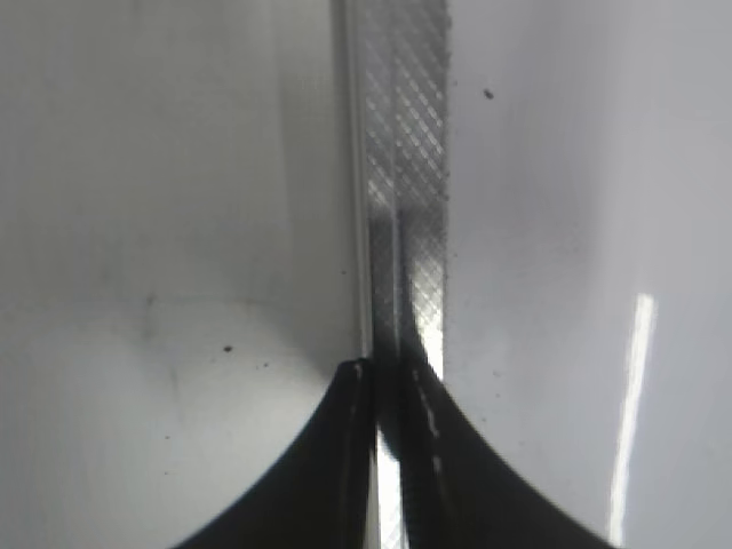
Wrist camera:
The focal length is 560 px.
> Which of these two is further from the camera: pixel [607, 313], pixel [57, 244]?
pixel [607, 313]
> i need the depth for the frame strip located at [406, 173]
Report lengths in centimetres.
11.4
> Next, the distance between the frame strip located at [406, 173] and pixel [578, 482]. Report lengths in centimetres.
9.7
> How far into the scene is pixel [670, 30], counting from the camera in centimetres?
12.0
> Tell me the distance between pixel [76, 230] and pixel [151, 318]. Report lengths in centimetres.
2.4
